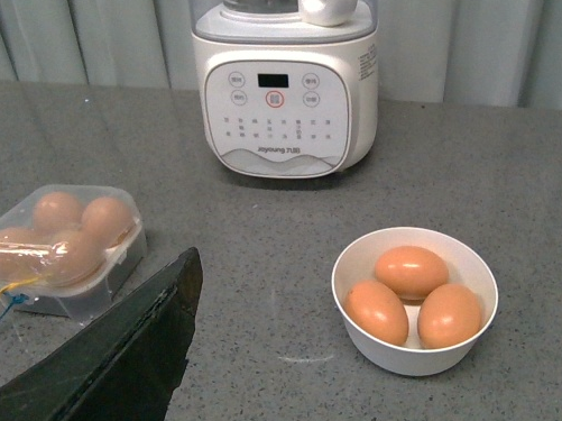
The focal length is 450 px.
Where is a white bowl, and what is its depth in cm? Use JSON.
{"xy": [412, 360], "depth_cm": 29.0}
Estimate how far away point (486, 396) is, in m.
0.297
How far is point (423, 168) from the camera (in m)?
0.548
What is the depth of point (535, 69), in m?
0.724
